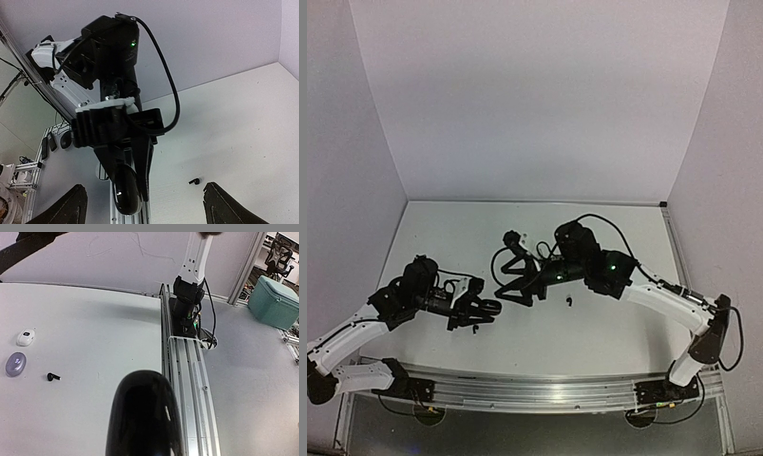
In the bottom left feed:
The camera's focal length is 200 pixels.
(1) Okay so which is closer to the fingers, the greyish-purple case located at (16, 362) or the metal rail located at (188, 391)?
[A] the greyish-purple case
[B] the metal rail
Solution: [B]
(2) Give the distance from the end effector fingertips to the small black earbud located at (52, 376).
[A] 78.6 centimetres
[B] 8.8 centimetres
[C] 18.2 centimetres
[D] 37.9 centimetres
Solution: [D]
